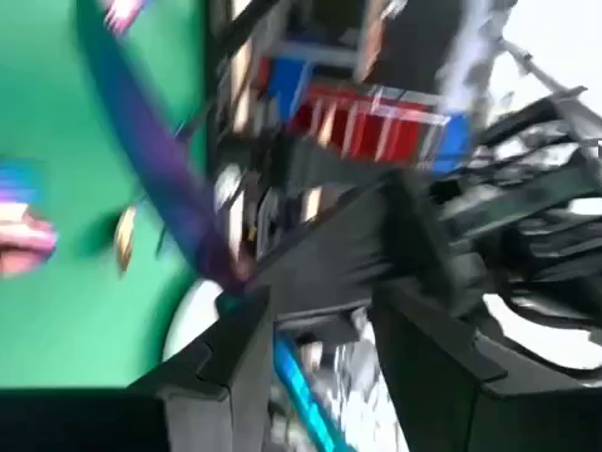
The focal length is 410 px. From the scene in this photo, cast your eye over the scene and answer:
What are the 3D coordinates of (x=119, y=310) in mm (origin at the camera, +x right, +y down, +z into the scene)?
(-188, 88, 409)

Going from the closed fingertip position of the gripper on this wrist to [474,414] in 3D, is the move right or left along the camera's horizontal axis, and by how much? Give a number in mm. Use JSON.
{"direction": "right", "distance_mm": 20}

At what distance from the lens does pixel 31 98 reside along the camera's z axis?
24.2 cm

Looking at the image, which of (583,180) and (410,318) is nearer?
(410,318)

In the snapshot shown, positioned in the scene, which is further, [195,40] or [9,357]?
[195,40]

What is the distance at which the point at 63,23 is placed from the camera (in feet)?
0.824

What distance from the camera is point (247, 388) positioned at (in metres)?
0.074

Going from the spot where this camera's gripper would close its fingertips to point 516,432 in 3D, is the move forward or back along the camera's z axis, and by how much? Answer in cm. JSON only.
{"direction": "back", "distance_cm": 5.9}

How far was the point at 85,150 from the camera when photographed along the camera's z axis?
0.302 metres

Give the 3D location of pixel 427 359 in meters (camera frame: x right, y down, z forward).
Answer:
(0.022, 0.024, 0.073)

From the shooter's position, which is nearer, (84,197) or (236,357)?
(236,357)

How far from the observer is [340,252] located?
146mm

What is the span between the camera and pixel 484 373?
0.205 ft

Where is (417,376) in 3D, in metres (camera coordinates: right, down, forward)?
(0.022, 0.028, 0.077)

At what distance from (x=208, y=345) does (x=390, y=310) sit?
42 millimetres

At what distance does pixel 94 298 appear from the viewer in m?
0.359

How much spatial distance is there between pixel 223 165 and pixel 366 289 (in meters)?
0.468

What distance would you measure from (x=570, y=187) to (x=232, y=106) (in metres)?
0.470

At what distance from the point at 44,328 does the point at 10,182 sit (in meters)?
0.125

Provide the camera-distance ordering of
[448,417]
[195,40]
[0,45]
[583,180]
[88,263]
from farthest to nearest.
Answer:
[195,40] > [88,263] > [0,45] > [583,180] > [448,417]

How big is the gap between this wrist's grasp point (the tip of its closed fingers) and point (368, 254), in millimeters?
45

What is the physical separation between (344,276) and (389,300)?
5.5cm

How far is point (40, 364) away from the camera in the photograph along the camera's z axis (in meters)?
0.305

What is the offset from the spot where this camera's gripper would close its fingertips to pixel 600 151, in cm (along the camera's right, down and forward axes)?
(10.1, -4.5, 3.9)

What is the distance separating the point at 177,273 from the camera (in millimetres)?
538

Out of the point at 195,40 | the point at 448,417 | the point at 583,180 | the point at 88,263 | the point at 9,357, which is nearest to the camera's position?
the point at 448,417

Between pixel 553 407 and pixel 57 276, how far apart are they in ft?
1.105
